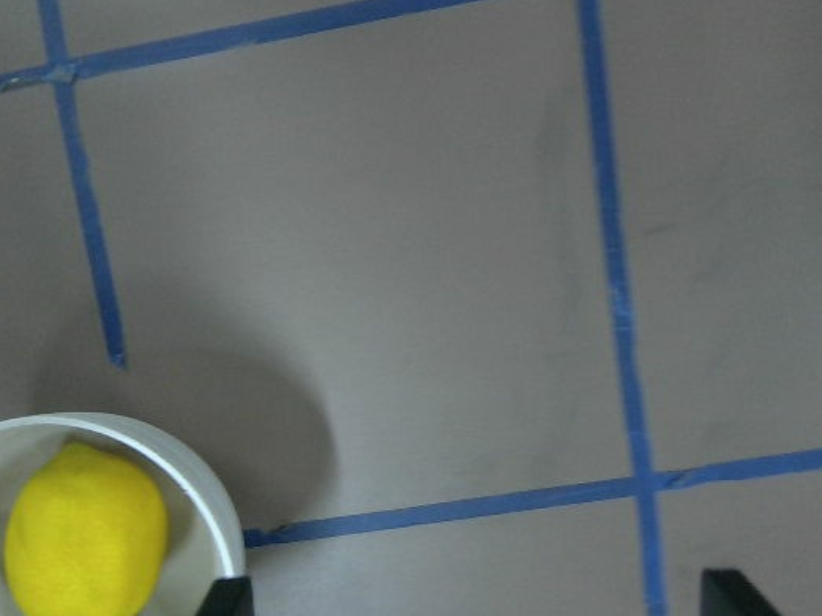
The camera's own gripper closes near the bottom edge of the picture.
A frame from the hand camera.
[request] In this image, how far are the gripper's fingertips from the bowl at (x=218, y=503)? A rough figure will do.
[reply] 18 cm
